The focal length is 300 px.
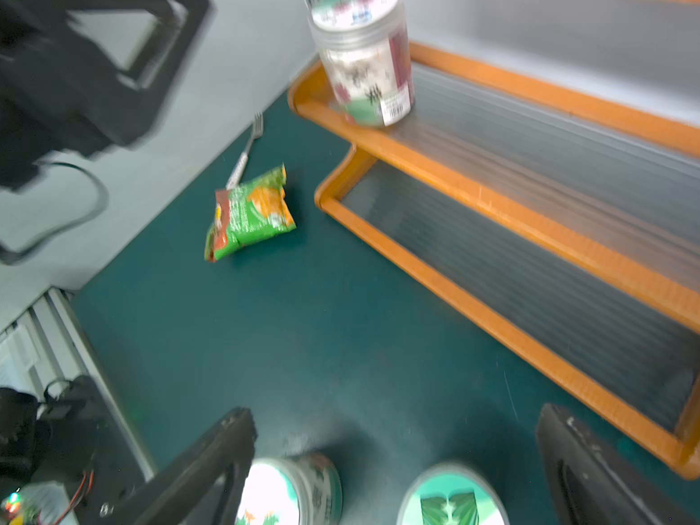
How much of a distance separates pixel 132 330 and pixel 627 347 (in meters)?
0.664

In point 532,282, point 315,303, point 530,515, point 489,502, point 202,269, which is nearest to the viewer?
point 489,502

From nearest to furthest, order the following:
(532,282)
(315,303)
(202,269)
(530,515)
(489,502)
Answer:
(489,502), (530,515), (532,282), (315,303), (202,269)

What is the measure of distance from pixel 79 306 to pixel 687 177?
2.676ft

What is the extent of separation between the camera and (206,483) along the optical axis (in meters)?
0.084

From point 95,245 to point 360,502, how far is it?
0.608 meters

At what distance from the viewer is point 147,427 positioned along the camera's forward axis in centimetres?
43.5

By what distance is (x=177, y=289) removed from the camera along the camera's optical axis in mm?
527

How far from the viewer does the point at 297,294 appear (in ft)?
1.473

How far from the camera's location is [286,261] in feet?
1.578

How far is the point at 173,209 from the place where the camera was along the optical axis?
24.53 inches

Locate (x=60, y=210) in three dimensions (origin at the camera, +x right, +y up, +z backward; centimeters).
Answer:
(-46.1, 7.9, -56.1)

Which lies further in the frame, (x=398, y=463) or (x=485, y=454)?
(x=398, y=463)

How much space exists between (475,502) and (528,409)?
126 millimetres

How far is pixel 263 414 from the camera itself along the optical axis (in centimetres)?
39.0

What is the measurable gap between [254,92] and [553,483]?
2.422 feet

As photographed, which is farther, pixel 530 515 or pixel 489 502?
pixel 530 515

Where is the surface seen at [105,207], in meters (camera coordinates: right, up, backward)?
(-0.420, 0.091, -0.594)

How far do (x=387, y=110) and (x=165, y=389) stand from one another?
0.442 m

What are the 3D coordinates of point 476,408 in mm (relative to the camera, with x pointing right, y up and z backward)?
(138, -147, -314)

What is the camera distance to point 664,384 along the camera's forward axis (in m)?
0.259

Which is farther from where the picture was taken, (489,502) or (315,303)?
(315,303)

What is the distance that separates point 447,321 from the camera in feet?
1.191
